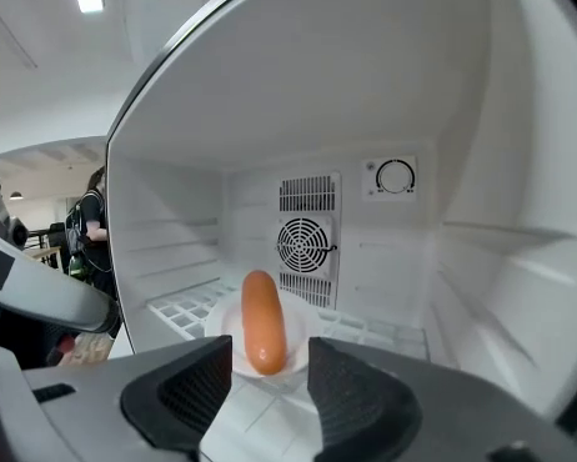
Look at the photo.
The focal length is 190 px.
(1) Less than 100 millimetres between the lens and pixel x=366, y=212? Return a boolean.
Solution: False
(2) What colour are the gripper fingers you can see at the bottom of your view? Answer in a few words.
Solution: Black.
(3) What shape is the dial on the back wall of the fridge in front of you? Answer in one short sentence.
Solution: The dial is round.
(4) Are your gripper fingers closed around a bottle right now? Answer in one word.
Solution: No
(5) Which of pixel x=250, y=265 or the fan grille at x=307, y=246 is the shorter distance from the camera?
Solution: fan grille at x=307, y=246
